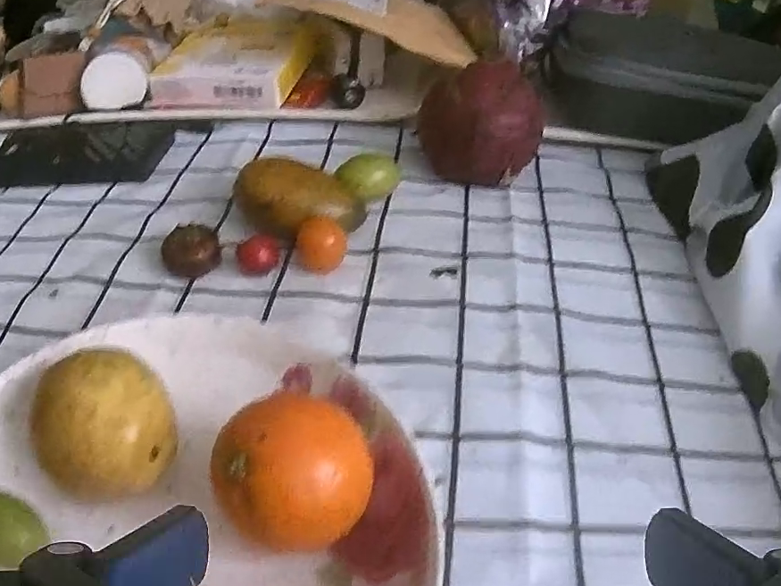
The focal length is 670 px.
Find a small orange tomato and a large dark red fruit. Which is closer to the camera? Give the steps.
Small orange tomato: pixel (319, 244), depth ≈ 32.5 cm
Large dark red fruit: pixel (480, 132), depth ≈ 36.6 cm
Compare the depths: 32.5 < 36.6
Closer to the camera: small orange tomato
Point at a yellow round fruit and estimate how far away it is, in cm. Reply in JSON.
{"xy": [103, 422], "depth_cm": 19.9}
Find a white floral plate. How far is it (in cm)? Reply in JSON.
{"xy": [277, 355], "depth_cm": 25.9}
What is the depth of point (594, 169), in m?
0.43
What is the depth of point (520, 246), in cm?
35.8
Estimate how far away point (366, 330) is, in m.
0.31
